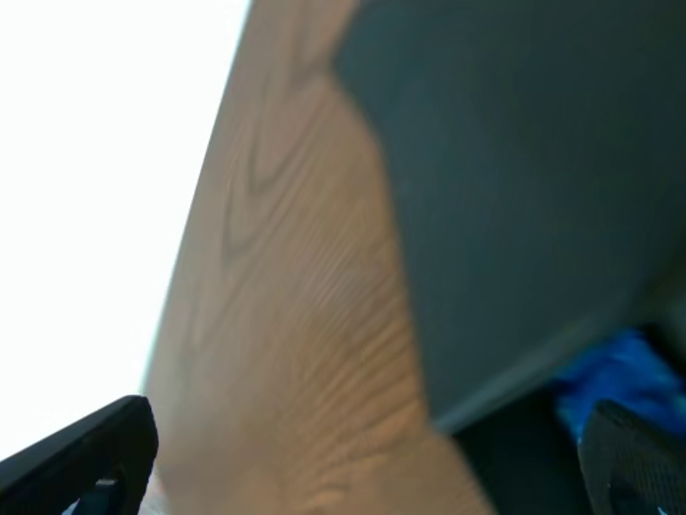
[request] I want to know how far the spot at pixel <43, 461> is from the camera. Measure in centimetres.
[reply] Around 6.8cm.
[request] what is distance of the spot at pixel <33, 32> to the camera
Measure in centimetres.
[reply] Estimated at 40.3cm.
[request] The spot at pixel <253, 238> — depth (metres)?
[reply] It's roughly 0.428m from the lens.
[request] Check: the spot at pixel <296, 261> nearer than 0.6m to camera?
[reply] yes
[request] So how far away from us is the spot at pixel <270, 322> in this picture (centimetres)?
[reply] It's 41.7cm away.
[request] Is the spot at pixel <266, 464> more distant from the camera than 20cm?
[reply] yes
